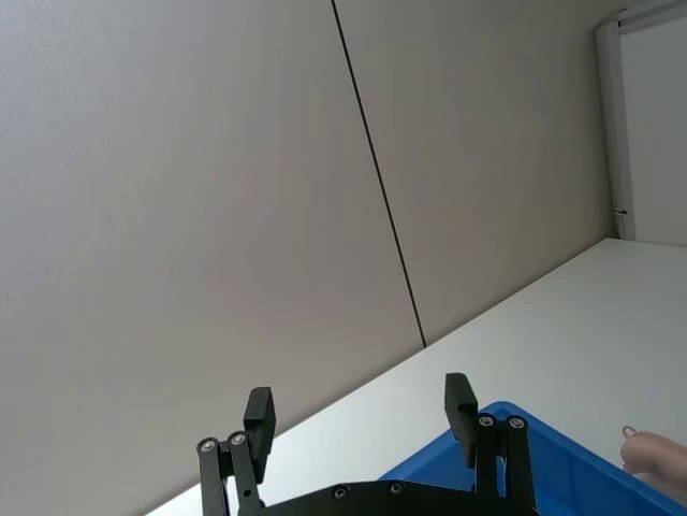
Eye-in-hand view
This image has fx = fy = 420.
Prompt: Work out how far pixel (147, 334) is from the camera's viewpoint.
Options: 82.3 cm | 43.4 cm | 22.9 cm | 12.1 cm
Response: 43.4 cm

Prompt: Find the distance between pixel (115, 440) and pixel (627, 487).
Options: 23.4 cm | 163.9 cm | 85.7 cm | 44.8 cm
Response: 44.8 cm

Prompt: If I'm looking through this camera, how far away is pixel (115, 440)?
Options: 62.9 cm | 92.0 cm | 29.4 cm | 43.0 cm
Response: 43.0 cm

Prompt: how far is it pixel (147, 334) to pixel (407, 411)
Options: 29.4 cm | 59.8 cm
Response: 29.4 cm

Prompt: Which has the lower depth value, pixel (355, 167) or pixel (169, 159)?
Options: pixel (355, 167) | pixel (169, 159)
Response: pixel (169, 159)

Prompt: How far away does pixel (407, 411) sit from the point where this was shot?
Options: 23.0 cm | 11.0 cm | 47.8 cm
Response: 47.8 cm

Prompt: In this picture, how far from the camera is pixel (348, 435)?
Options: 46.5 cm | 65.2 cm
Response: 46.5 cm

